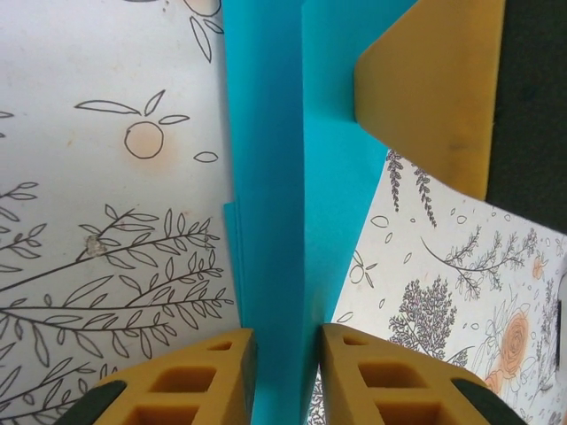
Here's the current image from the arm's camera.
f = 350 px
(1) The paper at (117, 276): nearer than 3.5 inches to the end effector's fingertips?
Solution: Yes.
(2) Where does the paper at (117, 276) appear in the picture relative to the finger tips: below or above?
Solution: Above.
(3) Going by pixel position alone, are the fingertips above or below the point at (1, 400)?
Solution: Above.
